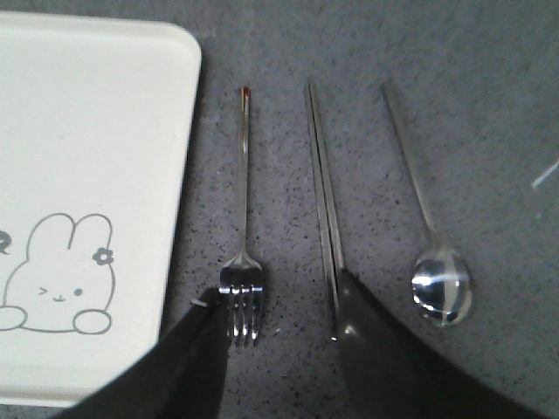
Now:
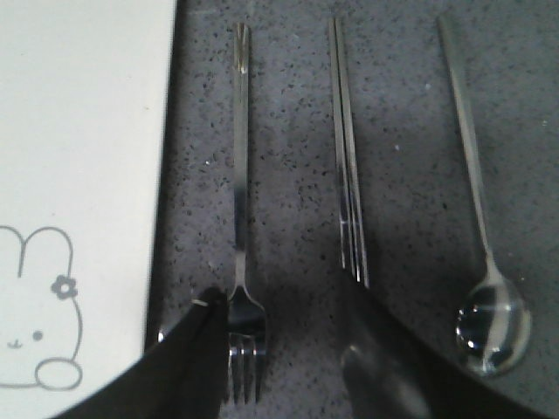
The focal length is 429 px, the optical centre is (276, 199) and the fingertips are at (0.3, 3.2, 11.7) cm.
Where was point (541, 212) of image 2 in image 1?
[471, 206]
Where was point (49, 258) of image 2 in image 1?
[93, 236]
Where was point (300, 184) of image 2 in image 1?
[287, 187]
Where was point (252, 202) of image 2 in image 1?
[251, 199]
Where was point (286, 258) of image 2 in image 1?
[277, 238]
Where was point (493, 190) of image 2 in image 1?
[433, 191]
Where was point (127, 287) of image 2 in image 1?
[153, 256]
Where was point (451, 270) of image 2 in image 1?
[406, 246]
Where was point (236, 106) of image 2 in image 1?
[239, 136]
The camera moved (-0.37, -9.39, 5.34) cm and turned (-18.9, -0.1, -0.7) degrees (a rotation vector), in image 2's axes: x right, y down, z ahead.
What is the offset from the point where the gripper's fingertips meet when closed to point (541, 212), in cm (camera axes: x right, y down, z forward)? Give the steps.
Same point in image 1: (471, 206)
Lens distortion: small
Corrected for the turn = (471, 206) rotated by (18.9, 0.1, 0.7) degrees = (483, 62)
Disparity in y = 62 - 212 = -150 px
Pixels from centre = 62 - 199 = -137 px
Depth = (focal length * move down - pixels from centre * move ahead) / disparity = (429 * (-9.39) - (-137) * 5.34) / (-150) = (-4028.31 - (-731.58)) / (-150) = -3296.73 / (-150) = 22.0 cm
Right of the camera ~ 13.4 cm
Down from the camera ~ 0.7 cm
From the fingertips = (right, down, depth) - fingertips = (13.4, 0.7, 22.0) - (0.3, 3.2, 11.7) = (13.1, -2.5, 10.3) cm
Between the fingers? no
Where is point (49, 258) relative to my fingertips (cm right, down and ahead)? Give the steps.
Same point in image 1: (93, 236)
Lens distortion: small
Corrected for the turn = (93, 236) rotated by (18.9, 0.1, 0.7) degrees = (89, 90)
Disparity in y = 90 - 258 = -168 px
Pixels from centre = 90 - 199 = -109 px
Depth = (focal length * move down - pixels from centre * move ahead) / disparity = (429 * (-9.39) - (-109) * 5.34) / (-168) = (-4028.31 - (-582.06)) / (-168) = -3446.25 / (-168) = 20.5 cm
Right of the camera = (x - centre x) * depth / focal length = (49 - 276) * 20.5 / 429 = -10.8 cm
Down from the camera = (y - centre y) * depth / focal length = (258 - 199) * 20.5 / 429 = 2.8 cm
From the fingertips = (right, down, depth) - fingertips = (-10.8, 2.8, 20.5) - (0.3, 3.2, 11.7) = (-11.1, -0.4, 8.8) cm
Between the fingers? no
